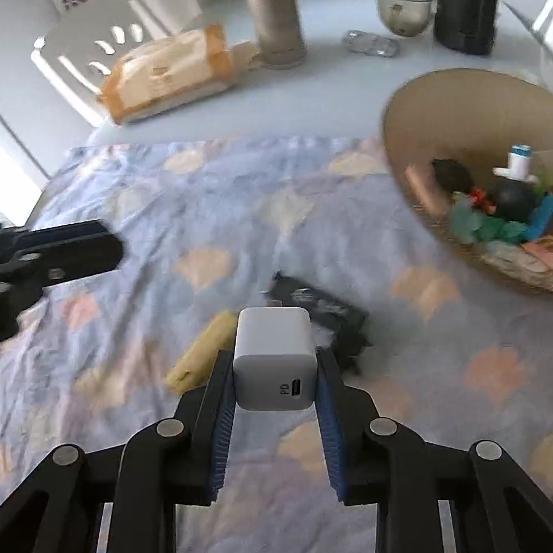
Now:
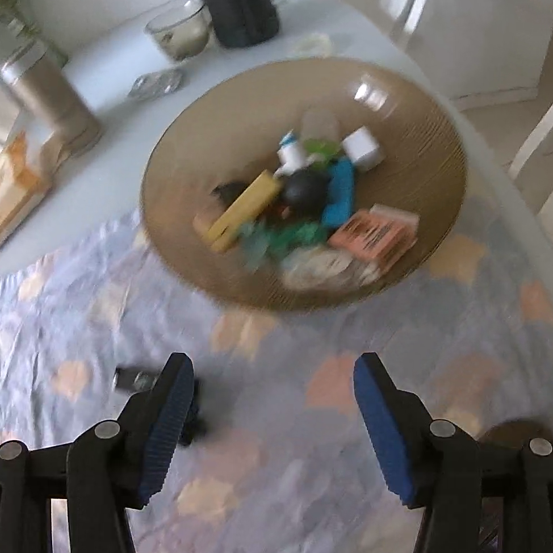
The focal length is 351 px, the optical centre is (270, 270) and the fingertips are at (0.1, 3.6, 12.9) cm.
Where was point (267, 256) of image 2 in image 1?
[474, 234]
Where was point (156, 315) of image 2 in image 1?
[336, 241]
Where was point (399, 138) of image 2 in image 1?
out of view
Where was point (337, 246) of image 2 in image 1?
[531, 253]
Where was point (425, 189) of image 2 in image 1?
out of view
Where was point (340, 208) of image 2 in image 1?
[537, 227]
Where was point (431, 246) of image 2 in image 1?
out of view
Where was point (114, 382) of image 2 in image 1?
[265, 287]
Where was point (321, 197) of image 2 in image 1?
[528, 209]
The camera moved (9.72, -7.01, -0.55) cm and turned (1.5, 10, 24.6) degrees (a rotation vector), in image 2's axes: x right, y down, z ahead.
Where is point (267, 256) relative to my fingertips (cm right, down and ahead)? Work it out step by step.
Match in image 1: (474, 234)
Lens distortion: too large to triangulate
Depth by eye ≈ 27.5 cm
Right of the camera = (x − centre x) × depth ÷ focal length = (267 − 270) × 27.5 ÷ 351 = -0.2 cm
Down from the camera = (y − centre y) × depth ÷ focal length = (256 − 270) × 27.5 ÷ 351 = -1.1 cm
From the fingertips = (right, down, depth) − fingertips = (-0.2, -1.1, 27.5) − (0.1, 3.6, 12.9) = (-0.3, -4.7, 14.6) cm
Is that point where the fingertips would close? no
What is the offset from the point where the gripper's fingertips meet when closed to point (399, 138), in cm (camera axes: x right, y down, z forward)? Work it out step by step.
Match in image 1: out of view, so can't triangulate
Depth by eye ≈ 28.9 cm
Right of the camera ≈ 11.8 cm
Down from the camera ≈ -12.0 cm
From the fingertips = (right, down, depth) − fingertips = (11.8, -12.0, 28.9) − (0.1, 3.6, 12.9) = (11.7, -15.6, 16.0) cm
Is that point where the fingertips would close? no
